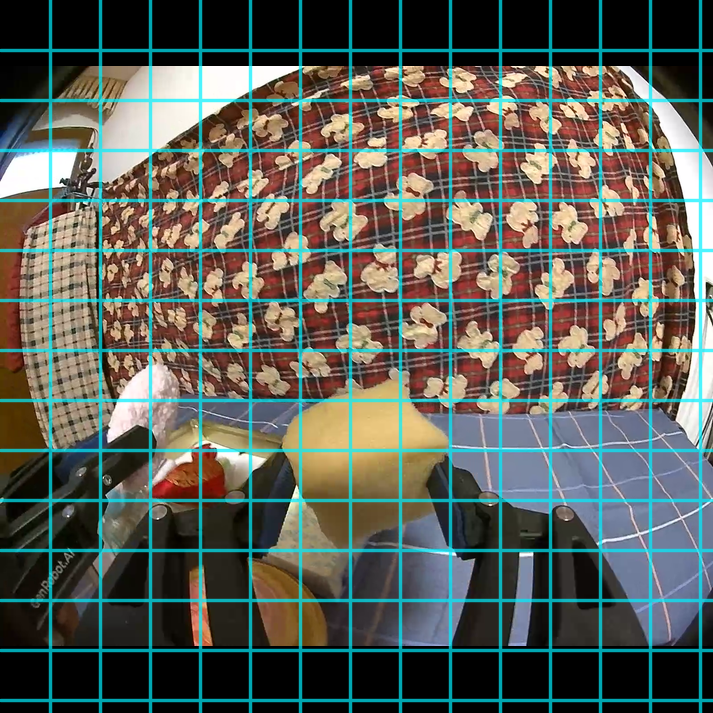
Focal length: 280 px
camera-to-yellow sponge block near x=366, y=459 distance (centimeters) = 8.9
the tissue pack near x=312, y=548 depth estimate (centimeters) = 16.4
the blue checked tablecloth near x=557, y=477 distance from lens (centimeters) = 25.5
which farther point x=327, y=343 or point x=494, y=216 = point x=327, y=343
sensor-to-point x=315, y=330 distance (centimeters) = 46.6
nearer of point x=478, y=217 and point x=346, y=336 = point x=478, y=217
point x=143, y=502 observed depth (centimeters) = 18.6
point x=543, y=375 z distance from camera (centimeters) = 39.5
